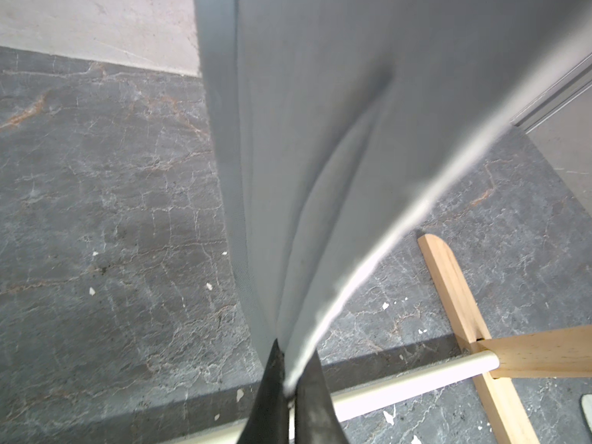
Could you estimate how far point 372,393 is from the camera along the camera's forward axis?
177 millimetres

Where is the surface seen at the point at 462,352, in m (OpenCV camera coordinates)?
(0.151, 0.110, 0.239)

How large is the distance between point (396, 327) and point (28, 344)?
0.837 feet

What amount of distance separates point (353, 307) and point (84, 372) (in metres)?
0.187

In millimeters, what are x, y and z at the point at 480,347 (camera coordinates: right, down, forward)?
(163, 104, 234)

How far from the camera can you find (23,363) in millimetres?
145

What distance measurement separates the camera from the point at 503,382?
22.6cm

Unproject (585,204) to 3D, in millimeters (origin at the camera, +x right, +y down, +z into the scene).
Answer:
(554, -32, 496)

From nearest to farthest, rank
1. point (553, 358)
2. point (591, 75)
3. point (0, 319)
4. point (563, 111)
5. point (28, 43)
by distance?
point (0, 319)
point (553, 358)
point (28, 43)
point (591, 75)
point (563, 111)

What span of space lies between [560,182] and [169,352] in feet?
2.148

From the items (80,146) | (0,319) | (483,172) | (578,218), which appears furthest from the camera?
(578,218)

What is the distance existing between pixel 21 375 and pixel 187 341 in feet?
0.274

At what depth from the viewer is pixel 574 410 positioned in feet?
0.835

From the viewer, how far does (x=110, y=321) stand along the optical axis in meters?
0.165

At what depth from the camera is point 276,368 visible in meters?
0.080

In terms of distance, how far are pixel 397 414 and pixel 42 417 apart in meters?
0.220

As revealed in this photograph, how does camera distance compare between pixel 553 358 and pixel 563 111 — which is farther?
pixel 563 111

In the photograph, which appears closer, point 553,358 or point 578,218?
point 553,358

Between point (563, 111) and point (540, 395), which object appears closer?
point (540, 395)

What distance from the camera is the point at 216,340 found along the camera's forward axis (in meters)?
0.180

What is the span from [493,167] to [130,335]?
51.6 centimetres

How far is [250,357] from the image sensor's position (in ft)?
0.599

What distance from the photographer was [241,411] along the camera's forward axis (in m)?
0.167
